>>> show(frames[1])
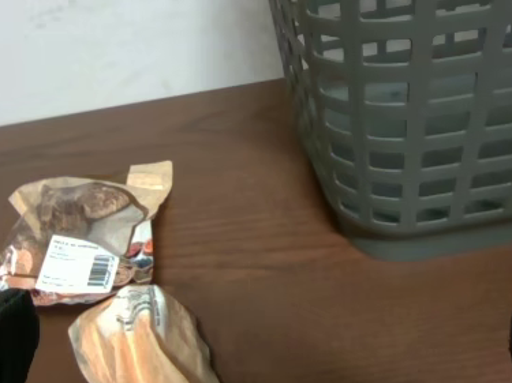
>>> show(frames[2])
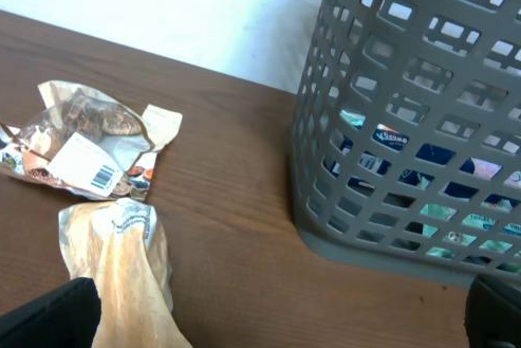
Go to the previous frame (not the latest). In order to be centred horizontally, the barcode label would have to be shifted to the right.
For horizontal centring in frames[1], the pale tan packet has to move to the right.
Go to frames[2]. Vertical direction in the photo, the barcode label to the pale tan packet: down.
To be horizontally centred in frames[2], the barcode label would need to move right.
